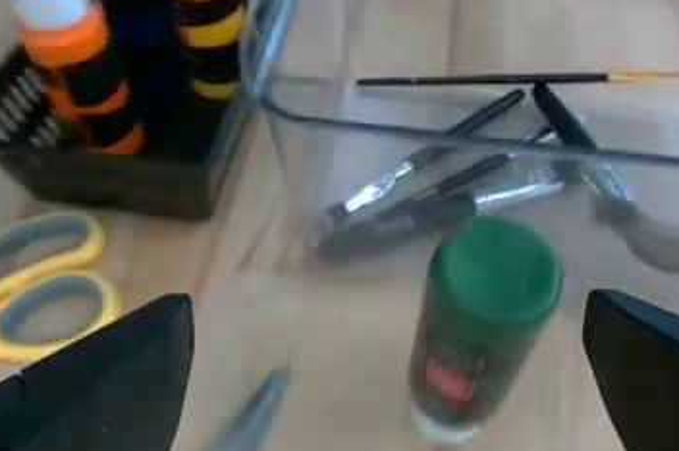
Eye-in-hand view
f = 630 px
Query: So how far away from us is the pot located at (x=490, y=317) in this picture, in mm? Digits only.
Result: 150
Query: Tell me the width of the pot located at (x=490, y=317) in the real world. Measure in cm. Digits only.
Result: 3.1
